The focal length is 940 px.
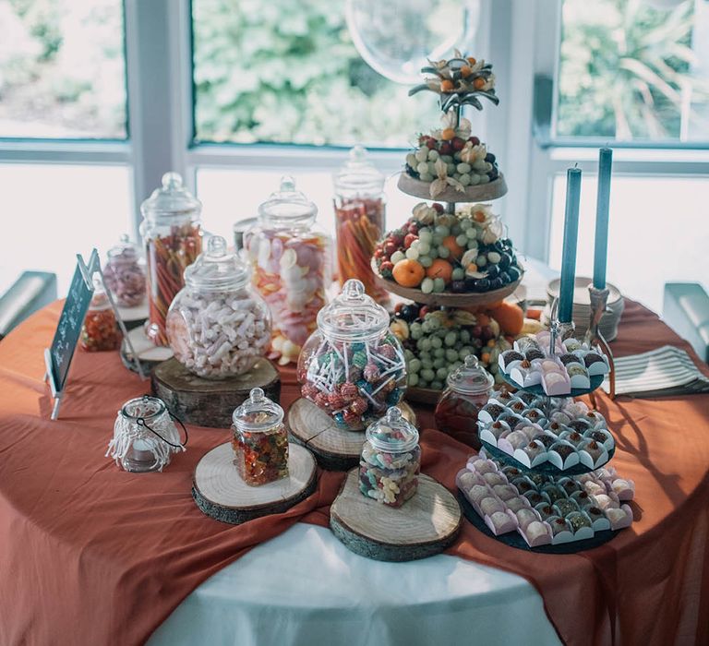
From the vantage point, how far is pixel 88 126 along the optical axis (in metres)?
4.30

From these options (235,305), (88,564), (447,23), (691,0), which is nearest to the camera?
(88,564)

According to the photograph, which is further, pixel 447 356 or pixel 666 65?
pixel 666 65

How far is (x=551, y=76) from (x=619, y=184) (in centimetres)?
60

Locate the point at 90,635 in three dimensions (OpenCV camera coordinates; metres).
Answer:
(-0.42, 0.50, 1.50)

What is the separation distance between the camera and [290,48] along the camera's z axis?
502 centimetres

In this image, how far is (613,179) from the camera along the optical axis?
4.12 m

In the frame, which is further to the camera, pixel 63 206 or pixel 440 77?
pixel 63 206

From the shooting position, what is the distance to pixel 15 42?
4.33m

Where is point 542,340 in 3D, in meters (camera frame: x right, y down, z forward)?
(0.33, 0.03, 1.63)

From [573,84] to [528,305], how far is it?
1898 millimetres

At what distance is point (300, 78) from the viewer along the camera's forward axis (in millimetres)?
5117

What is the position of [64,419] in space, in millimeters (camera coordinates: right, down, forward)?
(-613, 204, 1985)

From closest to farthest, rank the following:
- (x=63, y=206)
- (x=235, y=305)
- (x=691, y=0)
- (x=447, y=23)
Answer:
(x=235, y=305) → (x=447, y=23) → (x=691, y=0) → (x=63, y=206)

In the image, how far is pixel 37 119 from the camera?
4.36 meters

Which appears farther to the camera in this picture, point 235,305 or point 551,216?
point 551,216

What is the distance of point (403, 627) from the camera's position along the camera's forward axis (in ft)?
4.64

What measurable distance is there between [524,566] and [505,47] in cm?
294

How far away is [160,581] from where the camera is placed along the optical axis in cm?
146

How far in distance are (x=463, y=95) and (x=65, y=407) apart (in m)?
1.10

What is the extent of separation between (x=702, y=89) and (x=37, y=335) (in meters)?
3.04

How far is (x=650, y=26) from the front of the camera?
407cm

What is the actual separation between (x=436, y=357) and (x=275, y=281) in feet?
1.48
